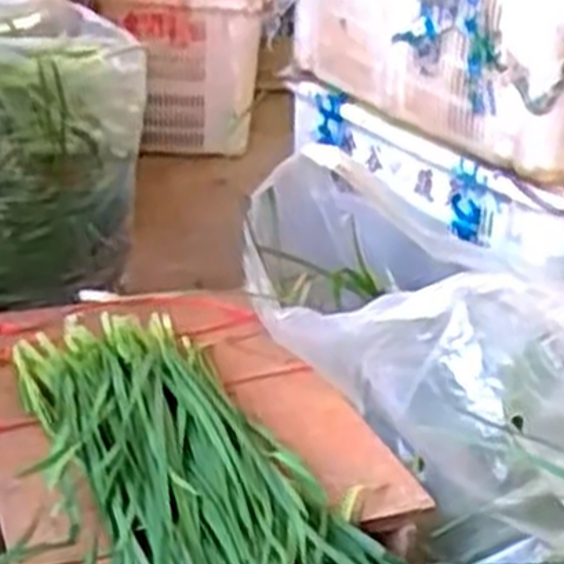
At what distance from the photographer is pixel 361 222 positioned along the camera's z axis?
1.278 meters

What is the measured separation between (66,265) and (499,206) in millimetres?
563

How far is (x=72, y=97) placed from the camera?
1279 millimetres

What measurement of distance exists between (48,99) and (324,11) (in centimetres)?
49.1

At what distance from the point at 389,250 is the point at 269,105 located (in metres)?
1.196

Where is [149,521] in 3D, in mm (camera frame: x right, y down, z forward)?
(-99, 181, 822)

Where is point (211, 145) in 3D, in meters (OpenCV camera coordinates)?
(-0.142, -0.280, 2.281)

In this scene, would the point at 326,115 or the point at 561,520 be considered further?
the point at 326,115

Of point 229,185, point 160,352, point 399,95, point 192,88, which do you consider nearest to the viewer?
point 160,352

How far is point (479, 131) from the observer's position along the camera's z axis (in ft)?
4.598

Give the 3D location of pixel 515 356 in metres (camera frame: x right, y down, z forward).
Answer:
(0.206, 0.066, 0.946)

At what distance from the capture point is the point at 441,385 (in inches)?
36.39

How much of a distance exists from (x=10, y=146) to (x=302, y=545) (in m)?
0.635

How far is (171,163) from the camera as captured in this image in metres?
2.313

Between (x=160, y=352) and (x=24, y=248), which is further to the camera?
(x=24, y=248)

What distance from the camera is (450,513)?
37.89 inches

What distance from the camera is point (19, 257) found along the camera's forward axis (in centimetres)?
132.5

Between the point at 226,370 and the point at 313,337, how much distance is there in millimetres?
130

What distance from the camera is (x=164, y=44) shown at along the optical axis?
207.6 centimetres

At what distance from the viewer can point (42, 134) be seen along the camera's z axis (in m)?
1.260

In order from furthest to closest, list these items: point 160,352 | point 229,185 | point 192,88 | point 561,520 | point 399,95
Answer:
point 229,185
point 192,88
point 399,95
point 160,352
point 561,520

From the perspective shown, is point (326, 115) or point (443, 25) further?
point (326, 115)

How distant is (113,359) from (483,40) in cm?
63.5
